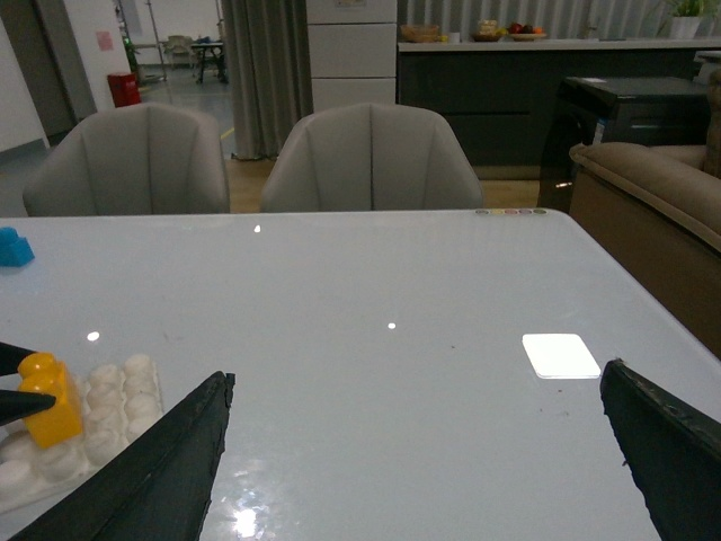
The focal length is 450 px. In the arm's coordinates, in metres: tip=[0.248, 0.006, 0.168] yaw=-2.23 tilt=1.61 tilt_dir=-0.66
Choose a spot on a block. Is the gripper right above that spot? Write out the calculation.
Block: at (54, 424)
Spot straight below the gripper: below the image
Error right in the image ≈ -0.264 m
Error up in the image ≈ 0.185 m
Image right, in the arm's axes = (cos(yaw), sin(yaw)) = (cos(-2.23), sin(-2.23)) = (-0.612, -0.790)
Image up, in the arm's axes = (-sin(yaw), cos(yaw)) = (0.790, -0.612)
Move = error right * image right + error up * image up = -0.264 * (-0.612, -0.790) + 0.185 * (0.790, -0.612) = (0.308, 0.095) m
Goal = tip + move = (0.248, 0.006) + (0.308, 0.095) = (0.556, 0.101) m
Length of the move = sqrt(0.308^2 + 0.095^2) = 0.322 m
Lined up (within 0.02 m)? 0.322 >= 0.02, so no
